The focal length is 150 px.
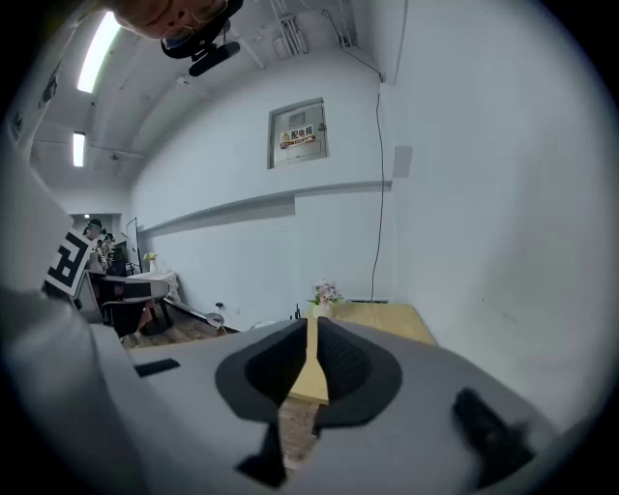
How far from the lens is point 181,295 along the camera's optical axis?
1848mm

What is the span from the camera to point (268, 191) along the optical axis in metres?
0.996

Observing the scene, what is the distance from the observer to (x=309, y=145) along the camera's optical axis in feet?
3.009

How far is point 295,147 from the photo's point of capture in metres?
0.946

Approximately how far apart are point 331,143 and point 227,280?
62.02 inches

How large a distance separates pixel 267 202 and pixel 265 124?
0.667m

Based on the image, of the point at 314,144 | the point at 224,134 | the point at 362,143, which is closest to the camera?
the point at 362,143

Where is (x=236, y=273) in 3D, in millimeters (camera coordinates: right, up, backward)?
(-753, -267, -1363)

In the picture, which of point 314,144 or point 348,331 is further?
point 314,144

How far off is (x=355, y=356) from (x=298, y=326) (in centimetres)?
4.4

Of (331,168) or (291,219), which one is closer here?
(331,168)

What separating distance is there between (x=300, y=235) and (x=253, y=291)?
765 mm

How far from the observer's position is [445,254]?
17.92 inches

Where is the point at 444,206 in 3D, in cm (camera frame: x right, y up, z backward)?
(52.0, 15.7, -44.3)

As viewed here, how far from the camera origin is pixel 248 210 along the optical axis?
123.1 centimetres

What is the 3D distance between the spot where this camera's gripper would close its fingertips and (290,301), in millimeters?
1200

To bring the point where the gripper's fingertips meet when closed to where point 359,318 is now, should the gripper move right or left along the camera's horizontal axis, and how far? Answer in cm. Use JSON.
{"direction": "right", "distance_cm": 25.2}

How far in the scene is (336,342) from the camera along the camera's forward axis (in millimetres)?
80

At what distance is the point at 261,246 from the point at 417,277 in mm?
1167

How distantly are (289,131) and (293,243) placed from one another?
2.878 feet

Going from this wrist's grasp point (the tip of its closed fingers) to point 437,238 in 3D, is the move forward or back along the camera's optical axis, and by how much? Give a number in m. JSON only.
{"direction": "forward", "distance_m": 0.402}

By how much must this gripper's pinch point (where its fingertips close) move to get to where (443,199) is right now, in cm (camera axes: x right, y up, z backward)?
(52.5, 23.8, -33.5)

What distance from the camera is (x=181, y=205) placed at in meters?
1.374

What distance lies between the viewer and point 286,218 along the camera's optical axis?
3.708 feet

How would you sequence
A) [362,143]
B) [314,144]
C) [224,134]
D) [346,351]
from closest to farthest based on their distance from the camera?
1. [346,351]
2. [362,143]
3. [314,144]
4. [224,134]

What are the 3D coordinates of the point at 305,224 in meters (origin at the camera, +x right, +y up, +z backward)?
(-0.043, 0.151, -1.001)

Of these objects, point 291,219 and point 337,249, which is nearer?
point 337,249
